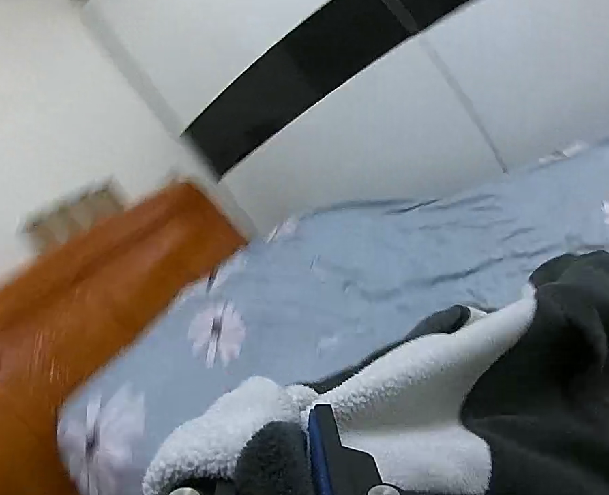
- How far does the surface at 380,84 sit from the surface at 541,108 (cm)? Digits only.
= 59.3
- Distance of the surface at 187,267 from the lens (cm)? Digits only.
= 130.5
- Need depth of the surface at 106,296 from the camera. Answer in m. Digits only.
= 1.047
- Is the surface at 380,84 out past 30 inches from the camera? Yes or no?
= Yes
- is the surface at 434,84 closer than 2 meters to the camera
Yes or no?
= Yes
